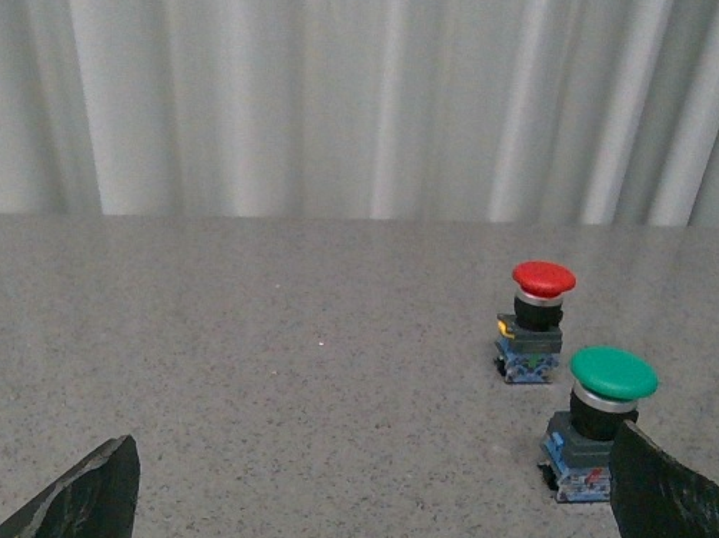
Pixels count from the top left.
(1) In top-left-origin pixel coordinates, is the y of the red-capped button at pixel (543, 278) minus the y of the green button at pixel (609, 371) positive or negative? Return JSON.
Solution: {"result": "negative"}
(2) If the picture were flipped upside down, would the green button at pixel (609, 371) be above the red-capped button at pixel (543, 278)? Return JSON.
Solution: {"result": "yes"}
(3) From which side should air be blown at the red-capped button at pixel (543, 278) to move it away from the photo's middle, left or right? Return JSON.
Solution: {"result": "left"}
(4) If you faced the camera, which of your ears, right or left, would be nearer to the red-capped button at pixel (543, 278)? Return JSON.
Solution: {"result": "left"}
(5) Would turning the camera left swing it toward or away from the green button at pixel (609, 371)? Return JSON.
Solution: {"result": "away from"}
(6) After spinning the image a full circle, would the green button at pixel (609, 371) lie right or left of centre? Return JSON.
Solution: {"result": "right"}
